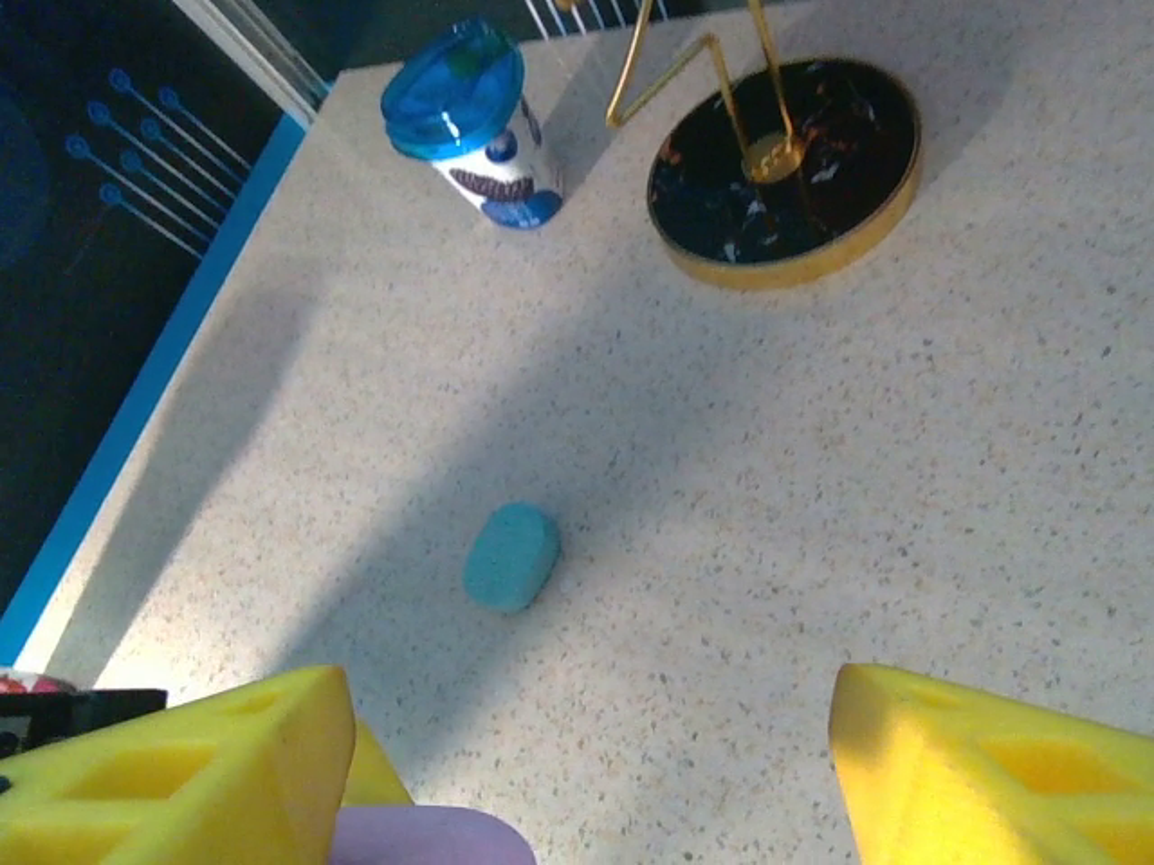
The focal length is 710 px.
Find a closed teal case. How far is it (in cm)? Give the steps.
Pixel: (511, 555)
Edge pixels: (488, 606), (538, 506)
Size in pixels = √((538 − 488)² + (606 − 506)²) = 112 px
Real size ≈ 5.8 cm
Depth = focal length × real size / size in pixels = 710 × 5.8 / 112 = 36.8 cm
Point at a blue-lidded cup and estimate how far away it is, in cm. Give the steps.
Pixel: (466, 118)
Edge pixels: (401, 152), (532, 114)
Size in pixels = √((532 − 401)² + (152 − 114)²) = 136 px
Real size ≈ 8.5 cm
Depth = focal length × real size / size in pixels = 710 × 8.5 / 136 = 44.4 cm
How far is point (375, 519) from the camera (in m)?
0.46
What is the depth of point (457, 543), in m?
0.42
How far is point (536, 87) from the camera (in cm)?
56.6
